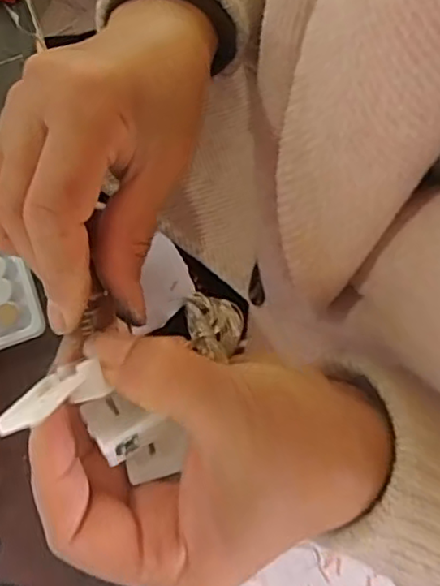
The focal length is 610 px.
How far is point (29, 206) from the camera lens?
0.186m

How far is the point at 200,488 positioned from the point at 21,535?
123mm

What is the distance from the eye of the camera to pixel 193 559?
0.704 ft

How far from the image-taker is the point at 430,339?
0.256 meters

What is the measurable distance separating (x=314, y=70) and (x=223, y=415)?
0.122m

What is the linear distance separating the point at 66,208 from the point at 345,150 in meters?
0.099

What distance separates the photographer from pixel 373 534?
244mm

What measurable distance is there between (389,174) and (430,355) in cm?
7.8

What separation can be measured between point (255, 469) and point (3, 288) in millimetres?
148

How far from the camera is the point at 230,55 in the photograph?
0.874 feet

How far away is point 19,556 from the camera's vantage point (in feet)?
0.959

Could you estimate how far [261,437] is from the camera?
0.216m

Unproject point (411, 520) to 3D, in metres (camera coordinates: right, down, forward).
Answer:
(0.060, 0.070, 0.246)

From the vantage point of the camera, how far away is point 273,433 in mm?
219

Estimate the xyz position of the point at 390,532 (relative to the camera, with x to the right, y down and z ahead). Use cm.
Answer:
(5.2, 7.3, 24.4)

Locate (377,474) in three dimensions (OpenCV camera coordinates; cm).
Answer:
(4.9, 5.5, 24.0)

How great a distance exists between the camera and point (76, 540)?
210mm

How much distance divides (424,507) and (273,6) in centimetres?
18.5
